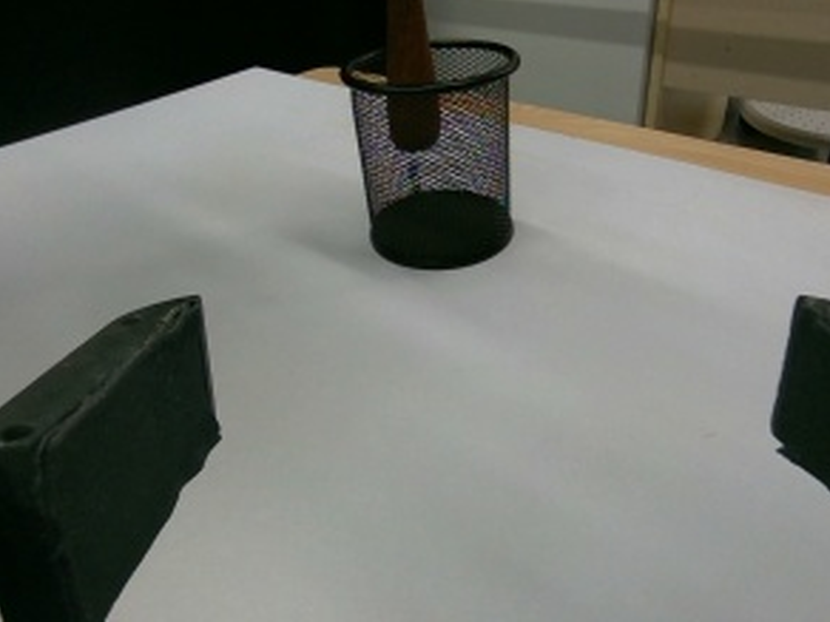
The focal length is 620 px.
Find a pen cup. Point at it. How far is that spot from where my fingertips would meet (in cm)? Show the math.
Where the fingertips would meet: pixel (485, 317), depth ≈ 11.2 cm
Pen cup: pixel (436, 183), depth ≈ 30.5 cm
Ahead = object depth − fingertip depth = 30.5 − 11.2 = 19.3 cm
Right of the fingertips ≈ -0.9 cm
Down from the fingertips ≈ -5.5 cm
Straight-line distance = √(ahead² + right² + down²) = √(19.3² + (-0.9)² + (-5.5)²) = 20.1 cm
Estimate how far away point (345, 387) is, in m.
0.259
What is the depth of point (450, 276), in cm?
32.2
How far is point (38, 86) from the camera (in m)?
0.959
